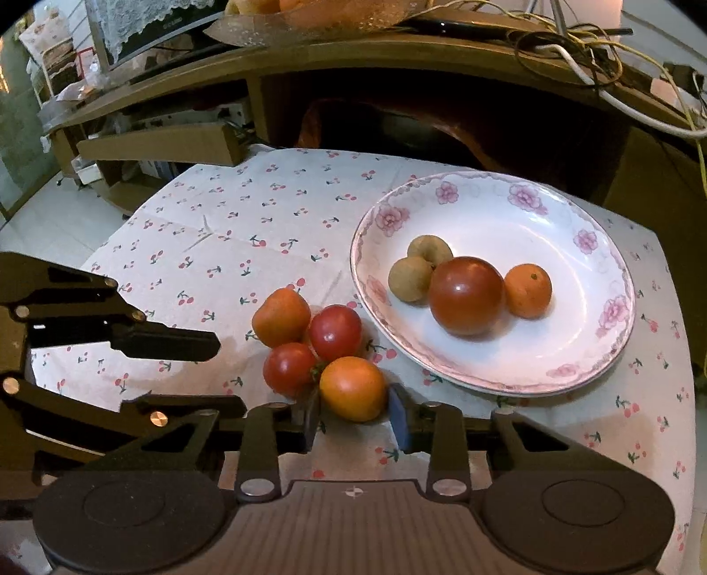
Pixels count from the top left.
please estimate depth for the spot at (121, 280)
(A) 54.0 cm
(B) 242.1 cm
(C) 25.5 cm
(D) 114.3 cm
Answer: C
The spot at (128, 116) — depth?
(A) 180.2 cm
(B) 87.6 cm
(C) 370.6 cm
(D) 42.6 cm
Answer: D
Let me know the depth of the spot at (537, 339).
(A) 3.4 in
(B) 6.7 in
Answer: B
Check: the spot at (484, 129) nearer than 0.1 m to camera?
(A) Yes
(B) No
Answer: B
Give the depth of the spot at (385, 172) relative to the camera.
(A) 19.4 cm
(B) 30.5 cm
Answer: B
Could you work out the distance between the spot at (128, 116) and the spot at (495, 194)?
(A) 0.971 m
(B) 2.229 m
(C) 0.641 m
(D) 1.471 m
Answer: C
